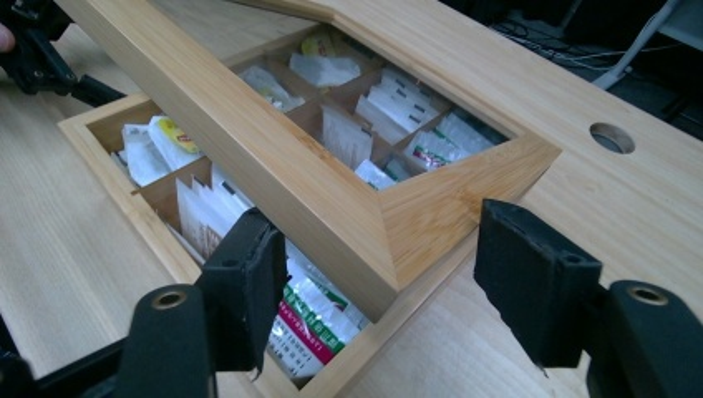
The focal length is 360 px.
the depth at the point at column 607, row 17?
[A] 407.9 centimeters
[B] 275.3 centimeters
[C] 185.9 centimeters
C

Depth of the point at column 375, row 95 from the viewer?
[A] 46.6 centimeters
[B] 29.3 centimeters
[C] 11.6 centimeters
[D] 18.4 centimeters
B

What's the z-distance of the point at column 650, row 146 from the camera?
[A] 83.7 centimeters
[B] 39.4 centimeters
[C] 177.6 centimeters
B

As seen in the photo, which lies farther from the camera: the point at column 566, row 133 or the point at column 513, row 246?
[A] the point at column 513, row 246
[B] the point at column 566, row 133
B

